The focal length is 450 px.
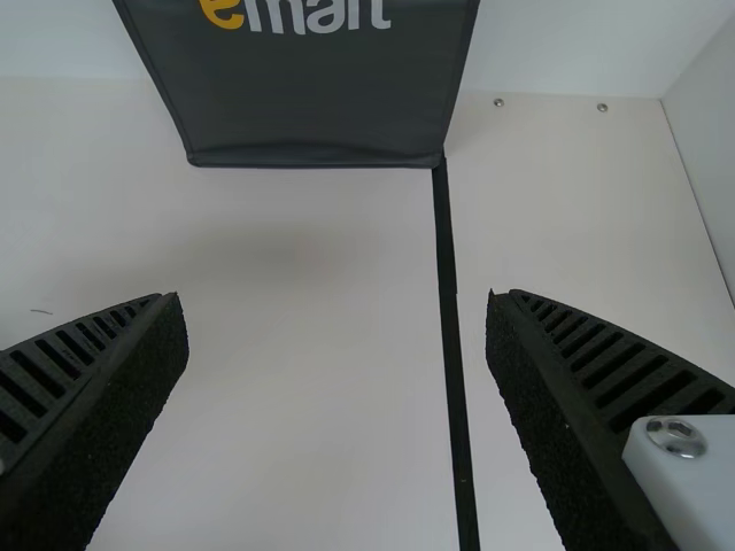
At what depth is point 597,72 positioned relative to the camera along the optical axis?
573mm

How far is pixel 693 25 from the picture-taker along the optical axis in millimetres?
513

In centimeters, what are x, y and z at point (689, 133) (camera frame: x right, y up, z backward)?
(39.9, 17.6, -55.5)

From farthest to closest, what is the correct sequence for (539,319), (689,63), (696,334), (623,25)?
(689,63) → (623,25) → (696,334) → (539,319)

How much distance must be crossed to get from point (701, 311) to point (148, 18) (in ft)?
1.960

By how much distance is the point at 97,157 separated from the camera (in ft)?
1.723

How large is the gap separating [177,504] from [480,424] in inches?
10.80

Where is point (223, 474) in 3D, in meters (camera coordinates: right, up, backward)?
(-0.126, -0.173, -0.389)

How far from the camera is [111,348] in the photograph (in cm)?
8.8

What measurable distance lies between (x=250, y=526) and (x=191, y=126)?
39.3 centimetres

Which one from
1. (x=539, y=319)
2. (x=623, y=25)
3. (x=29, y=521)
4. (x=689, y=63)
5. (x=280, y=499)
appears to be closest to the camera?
(x=29, y=521)

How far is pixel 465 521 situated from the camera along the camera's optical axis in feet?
1.256

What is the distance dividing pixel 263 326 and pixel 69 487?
1.260ft

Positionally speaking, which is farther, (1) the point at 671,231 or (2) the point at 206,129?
(1) the point at 671,231

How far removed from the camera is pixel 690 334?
0.467m

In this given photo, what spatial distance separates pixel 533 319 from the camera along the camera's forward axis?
9.9cm

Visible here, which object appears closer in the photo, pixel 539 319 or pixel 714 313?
pixel 539 319

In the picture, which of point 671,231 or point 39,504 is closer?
point 39,504

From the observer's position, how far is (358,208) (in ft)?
1.679

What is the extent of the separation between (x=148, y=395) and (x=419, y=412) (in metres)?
0.354

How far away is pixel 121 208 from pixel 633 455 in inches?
21.42

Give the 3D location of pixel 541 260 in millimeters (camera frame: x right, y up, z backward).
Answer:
(190, 17, -495)

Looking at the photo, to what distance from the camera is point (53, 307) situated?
44.6cm
